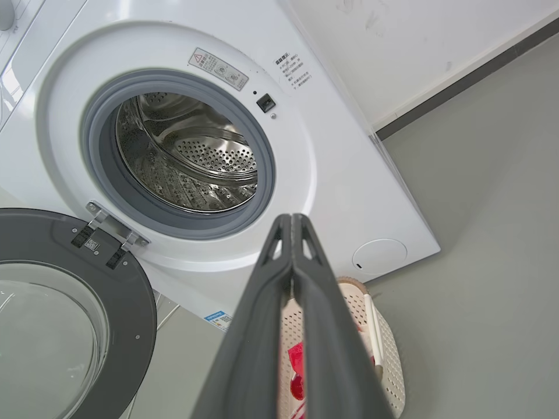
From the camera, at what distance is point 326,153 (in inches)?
18.25

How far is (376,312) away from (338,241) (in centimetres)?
15.7

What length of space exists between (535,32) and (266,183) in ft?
3.256

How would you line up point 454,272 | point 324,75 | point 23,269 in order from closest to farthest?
point 324,75, point 23,269, point 454,272

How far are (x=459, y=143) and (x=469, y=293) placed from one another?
1.537 feet

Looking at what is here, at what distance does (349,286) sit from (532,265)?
1.082 ft

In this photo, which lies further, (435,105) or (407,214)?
(435,105)

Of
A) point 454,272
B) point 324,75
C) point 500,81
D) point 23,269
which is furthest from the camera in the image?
point 500,81

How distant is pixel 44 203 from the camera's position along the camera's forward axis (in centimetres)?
56.4

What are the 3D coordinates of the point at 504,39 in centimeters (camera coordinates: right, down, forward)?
(69.5, -52.5, 83.8)

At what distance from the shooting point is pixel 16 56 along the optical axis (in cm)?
40.6

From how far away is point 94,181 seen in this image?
1.818 ft

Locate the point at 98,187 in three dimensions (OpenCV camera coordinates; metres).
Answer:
(-0.354, -0.043, 0.562)

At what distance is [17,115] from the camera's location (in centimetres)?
46.3

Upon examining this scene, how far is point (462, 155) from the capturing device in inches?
30.26

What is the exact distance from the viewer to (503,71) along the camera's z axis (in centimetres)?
87.1

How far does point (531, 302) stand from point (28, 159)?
90.8cm

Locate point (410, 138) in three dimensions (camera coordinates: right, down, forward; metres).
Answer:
(0.449, -0.247, 0.971)

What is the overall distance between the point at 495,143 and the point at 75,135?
3.087 feet

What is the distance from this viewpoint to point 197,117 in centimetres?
85.6

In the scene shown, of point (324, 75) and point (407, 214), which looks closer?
point (324, 75)

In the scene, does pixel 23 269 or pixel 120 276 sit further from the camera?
pixel 120 276

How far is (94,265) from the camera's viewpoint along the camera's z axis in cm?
55.7
